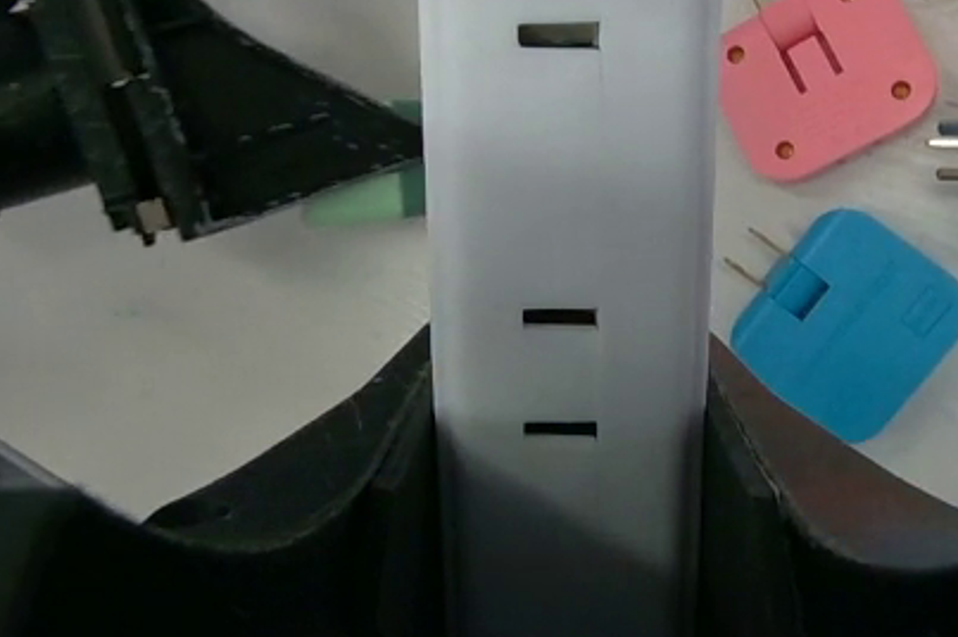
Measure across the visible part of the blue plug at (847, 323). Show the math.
Real span ≈ 5.6 cm
Edges: (774, 269), (923, 379)
Span in pixels = √((923 - 774)² + (379 - 269)²) = 185 px
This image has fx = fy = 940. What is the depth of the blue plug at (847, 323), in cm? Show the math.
Depth = focal length · real span / span in pixels = 940 · 5.6 / 185 = 28.5 cm
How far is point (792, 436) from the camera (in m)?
0.094
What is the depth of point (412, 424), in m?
0.098
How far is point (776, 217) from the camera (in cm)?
31.5
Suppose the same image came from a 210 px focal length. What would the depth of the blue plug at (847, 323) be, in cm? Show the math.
Depth = focal length · real span / span in pixels = 210 · 5.6 / 185 = 6.4 cm
